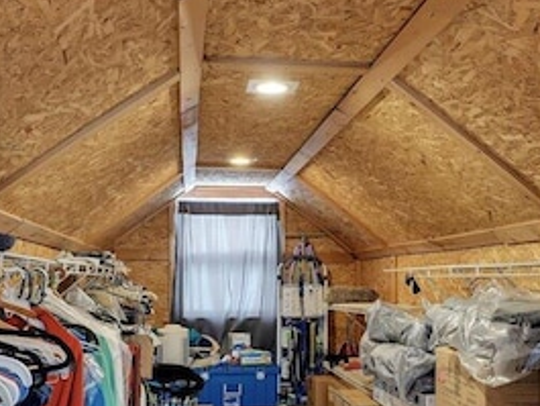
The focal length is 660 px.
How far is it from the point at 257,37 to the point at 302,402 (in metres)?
4.63

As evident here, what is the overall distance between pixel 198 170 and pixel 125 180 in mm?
1364

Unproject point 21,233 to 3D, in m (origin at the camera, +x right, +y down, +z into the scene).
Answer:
(-1.37, 0.18, 3.73)

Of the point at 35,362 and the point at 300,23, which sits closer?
the point at 35,362

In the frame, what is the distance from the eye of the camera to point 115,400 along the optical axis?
2384 millimetres

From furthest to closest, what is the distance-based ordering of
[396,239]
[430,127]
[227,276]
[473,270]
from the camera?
[227,276] → [396,239] → [473,270] → [430,127]

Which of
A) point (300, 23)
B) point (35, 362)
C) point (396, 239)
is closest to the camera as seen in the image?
point (35, 362)

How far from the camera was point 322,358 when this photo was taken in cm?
672

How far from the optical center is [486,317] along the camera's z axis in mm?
2588

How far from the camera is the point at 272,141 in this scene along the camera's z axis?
4.68 m

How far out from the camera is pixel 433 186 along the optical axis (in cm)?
399

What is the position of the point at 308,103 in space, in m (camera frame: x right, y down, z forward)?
(0.22, -0.53, 3.71)

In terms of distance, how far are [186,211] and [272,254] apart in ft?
3.44

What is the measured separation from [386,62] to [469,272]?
6.04 ft

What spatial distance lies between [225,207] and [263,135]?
9.55 feet

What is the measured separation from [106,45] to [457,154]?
5.98 ft

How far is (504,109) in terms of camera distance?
2652 millimetres

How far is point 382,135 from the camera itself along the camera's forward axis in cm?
385

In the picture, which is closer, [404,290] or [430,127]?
[430,127]

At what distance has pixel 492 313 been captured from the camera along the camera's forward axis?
8.40ft

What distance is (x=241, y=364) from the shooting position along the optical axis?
642cm

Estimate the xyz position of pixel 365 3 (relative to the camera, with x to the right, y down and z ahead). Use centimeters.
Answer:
(34, -68, 239)

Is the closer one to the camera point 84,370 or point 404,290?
point 84,370
